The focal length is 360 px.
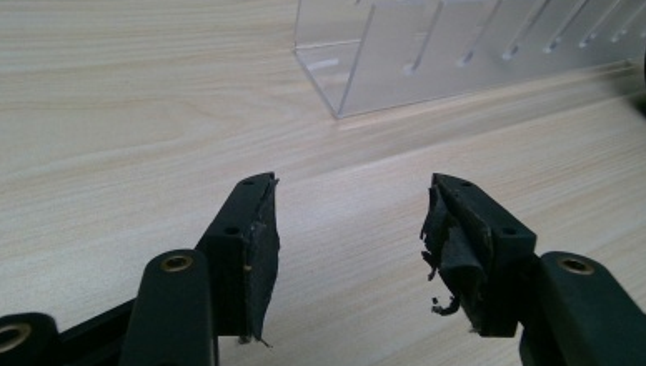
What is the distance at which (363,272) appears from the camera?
154 mm

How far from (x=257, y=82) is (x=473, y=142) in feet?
0.435

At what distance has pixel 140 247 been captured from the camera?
0.142 m

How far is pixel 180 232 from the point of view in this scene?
0.487 feet

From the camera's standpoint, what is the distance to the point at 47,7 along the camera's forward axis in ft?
0.693

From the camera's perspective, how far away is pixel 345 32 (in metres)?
0.236

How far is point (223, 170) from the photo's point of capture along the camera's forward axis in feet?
0.558

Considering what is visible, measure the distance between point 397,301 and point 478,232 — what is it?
0.261 ft

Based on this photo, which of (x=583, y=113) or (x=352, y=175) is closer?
(x=352, y=175)

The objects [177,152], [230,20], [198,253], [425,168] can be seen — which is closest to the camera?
[198,253]

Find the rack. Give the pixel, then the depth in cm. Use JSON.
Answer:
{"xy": [435, 52], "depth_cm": 18.8}

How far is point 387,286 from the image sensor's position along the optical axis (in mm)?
153

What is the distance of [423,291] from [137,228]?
0.400 feet

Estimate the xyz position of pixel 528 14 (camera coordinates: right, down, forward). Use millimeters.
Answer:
(111, -91, 193)

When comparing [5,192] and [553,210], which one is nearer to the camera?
[5,192]

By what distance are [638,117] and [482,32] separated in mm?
173

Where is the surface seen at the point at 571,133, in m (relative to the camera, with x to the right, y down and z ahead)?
(0.167, -0.033, 0.240)

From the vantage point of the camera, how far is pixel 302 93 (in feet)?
0.691
